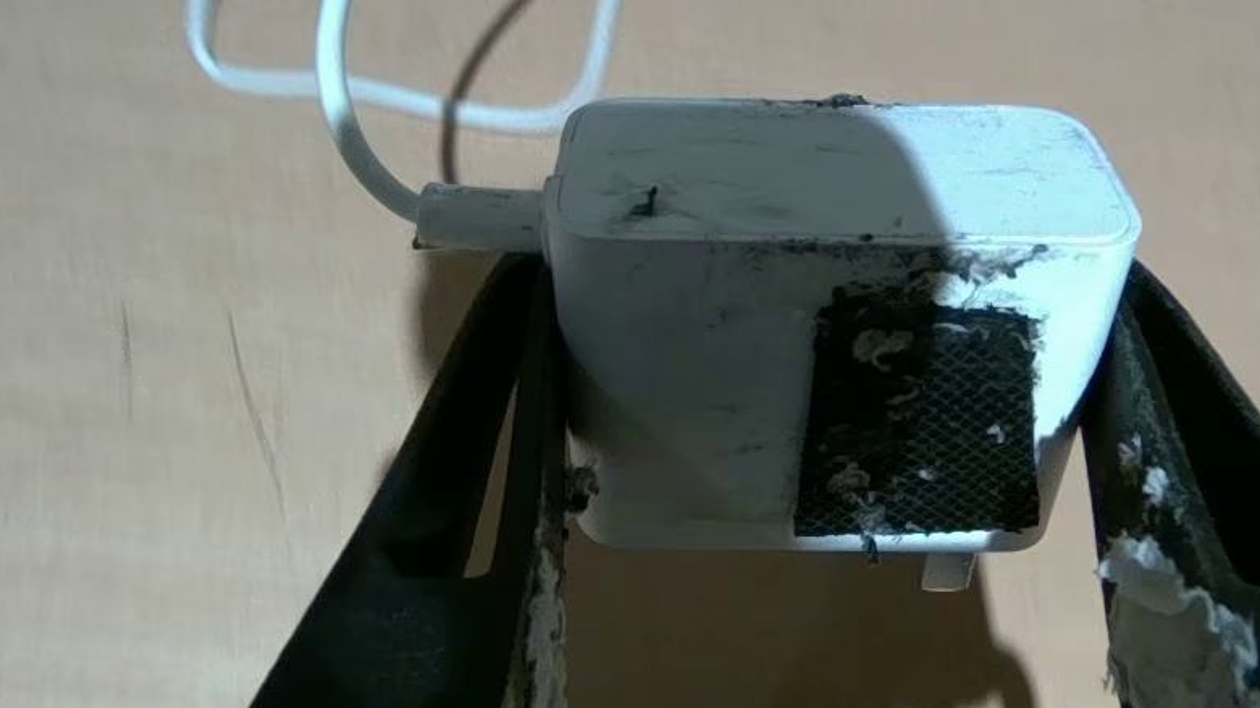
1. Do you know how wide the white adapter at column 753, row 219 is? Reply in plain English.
I'd put it at 5.5 centimeters.
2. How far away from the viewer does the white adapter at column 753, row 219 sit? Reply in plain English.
It's 10.0 centimeters away.
